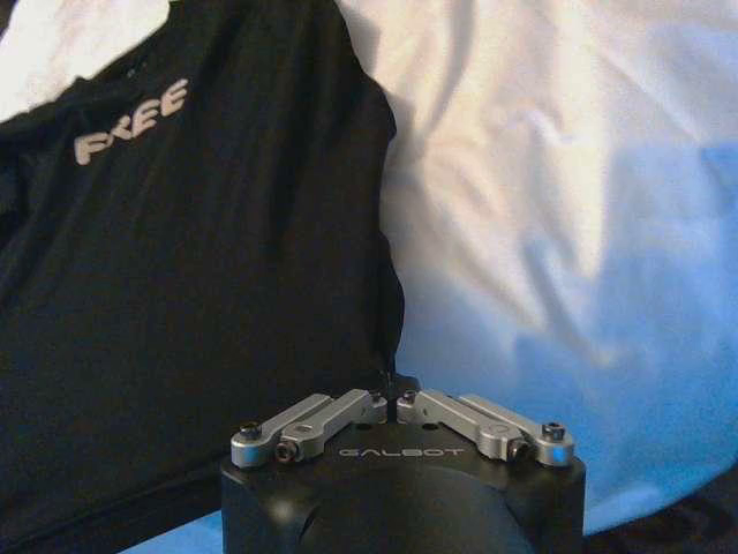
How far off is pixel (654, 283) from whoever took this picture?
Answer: 21.2 centimeters
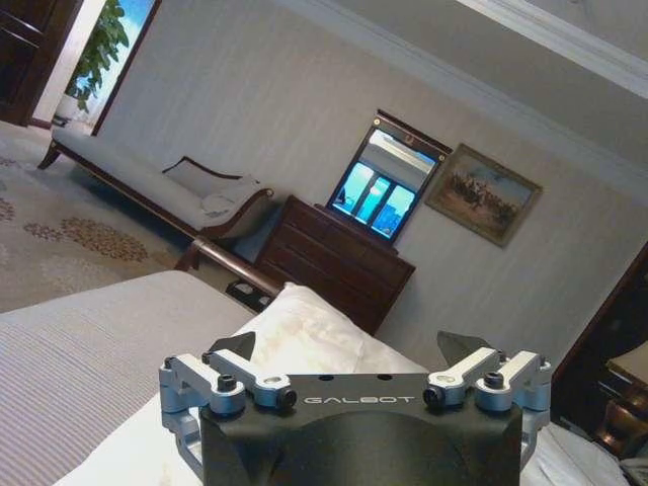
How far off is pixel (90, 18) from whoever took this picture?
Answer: 409.7 centimeters
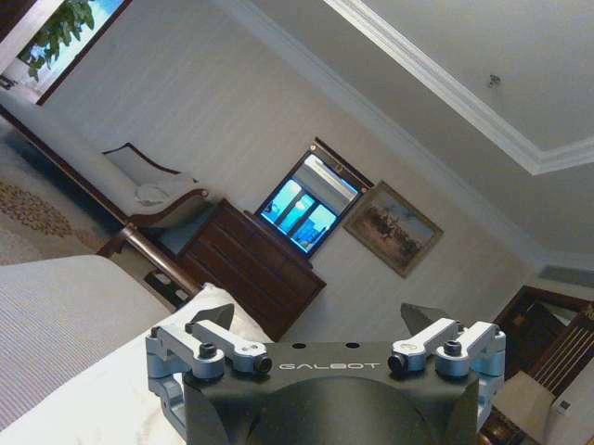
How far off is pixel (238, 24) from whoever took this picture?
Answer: 360.7 centimeters
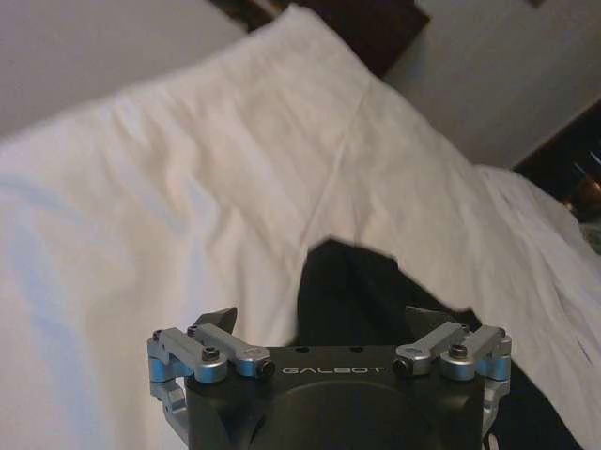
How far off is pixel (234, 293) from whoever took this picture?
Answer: 34.3 centimeters
